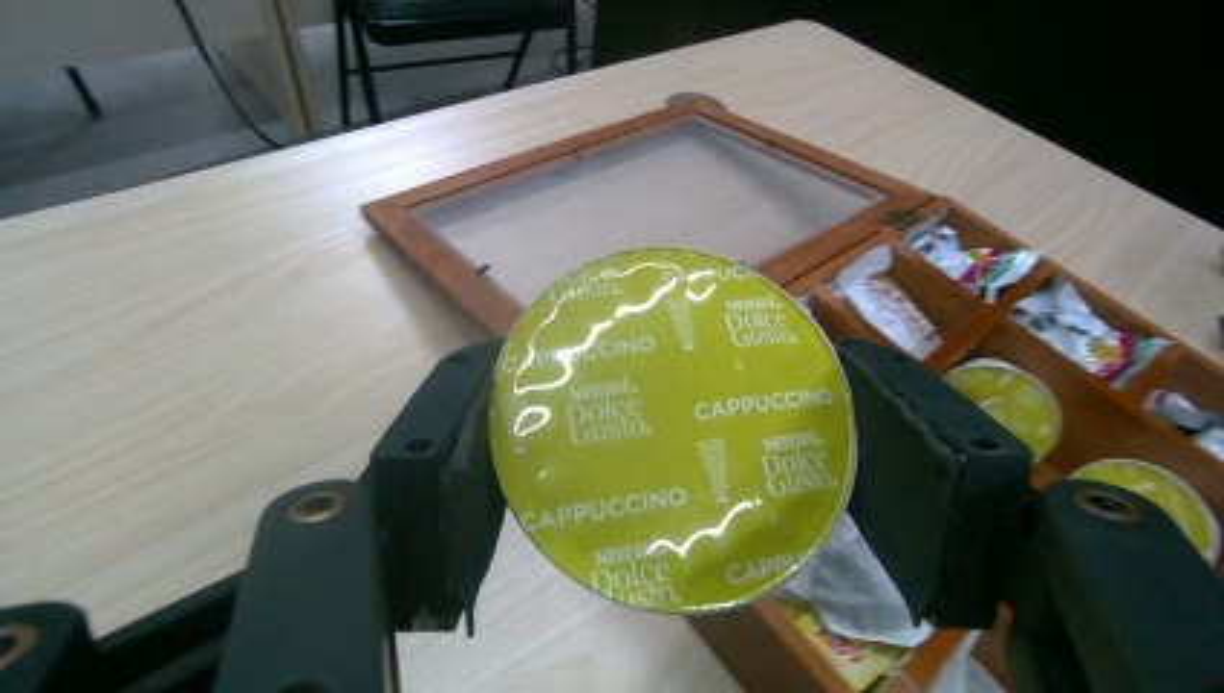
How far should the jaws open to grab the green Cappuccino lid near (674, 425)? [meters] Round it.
0.05 meters
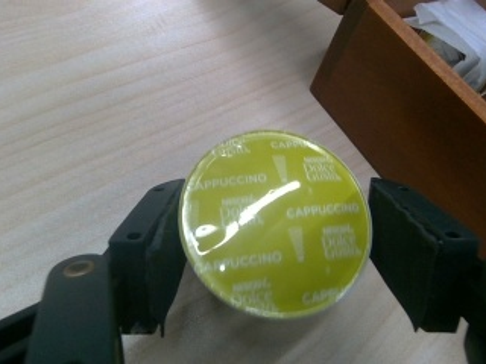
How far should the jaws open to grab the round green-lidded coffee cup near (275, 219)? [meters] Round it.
0.05 meters
